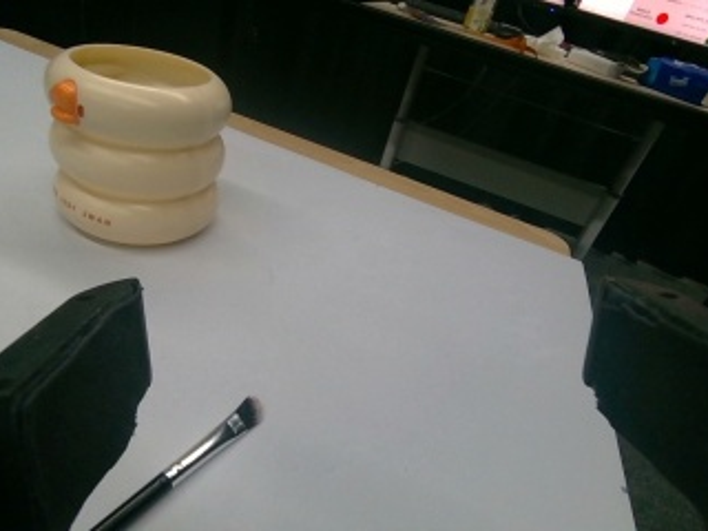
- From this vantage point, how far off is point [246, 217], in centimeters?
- 35.9 cm
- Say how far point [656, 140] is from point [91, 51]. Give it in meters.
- 1.745 m
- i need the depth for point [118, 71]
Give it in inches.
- 11.9 in
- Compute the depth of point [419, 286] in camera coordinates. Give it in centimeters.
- 34.7 cm
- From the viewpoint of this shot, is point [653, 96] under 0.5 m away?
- nope
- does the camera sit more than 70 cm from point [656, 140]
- yep
